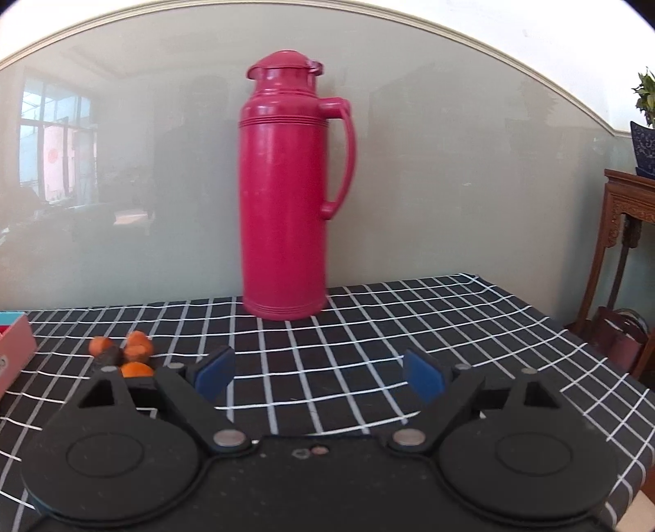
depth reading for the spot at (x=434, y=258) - 0.605 m
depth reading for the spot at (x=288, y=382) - 0.305 m
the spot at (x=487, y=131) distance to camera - 0.541 m
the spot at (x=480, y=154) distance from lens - 0.556 m
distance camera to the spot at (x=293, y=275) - 0.417 m
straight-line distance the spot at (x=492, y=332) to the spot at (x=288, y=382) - 0.299 m
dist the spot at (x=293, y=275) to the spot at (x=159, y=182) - 0.275 m
